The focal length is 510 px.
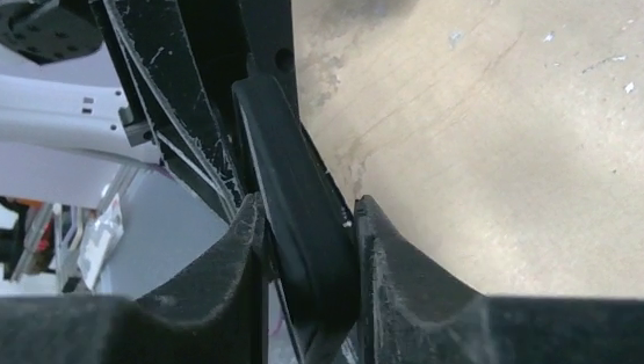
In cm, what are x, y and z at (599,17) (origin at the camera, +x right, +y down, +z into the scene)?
(18.8, -11.1, 33.3)

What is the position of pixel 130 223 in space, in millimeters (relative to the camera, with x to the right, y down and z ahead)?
(-332, 71, 879)

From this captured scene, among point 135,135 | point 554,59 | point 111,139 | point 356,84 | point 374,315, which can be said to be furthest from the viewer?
point 356,84

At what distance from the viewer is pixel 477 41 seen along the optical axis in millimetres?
406

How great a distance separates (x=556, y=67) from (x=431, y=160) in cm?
12.1

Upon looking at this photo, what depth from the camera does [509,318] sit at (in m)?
0.037

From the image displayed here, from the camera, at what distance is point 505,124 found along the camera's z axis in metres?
0.375

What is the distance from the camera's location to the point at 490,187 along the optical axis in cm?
37.6

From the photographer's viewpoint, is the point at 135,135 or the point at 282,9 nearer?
the point at 282,9

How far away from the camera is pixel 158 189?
2.676 feet

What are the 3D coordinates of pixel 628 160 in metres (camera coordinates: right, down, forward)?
(0.188, -0.013, 0.306)

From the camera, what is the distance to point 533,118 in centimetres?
35.8

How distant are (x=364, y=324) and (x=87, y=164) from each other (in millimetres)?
1007

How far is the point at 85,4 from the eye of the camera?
0.849 feet

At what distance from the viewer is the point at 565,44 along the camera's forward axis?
0.349m

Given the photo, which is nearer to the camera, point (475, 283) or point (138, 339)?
point (138, 339)

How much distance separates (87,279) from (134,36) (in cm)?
90.0

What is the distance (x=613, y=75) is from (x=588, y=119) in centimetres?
3.2

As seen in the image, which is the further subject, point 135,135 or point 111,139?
point 111,139

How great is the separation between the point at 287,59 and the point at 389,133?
284 mm

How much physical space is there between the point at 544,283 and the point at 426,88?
190mm

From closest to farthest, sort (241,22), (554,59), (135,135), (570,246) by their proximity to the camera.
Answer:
(241,22), (135,135), (570,246), (554,59)

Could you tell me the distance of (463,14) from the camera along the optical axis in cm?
42.2
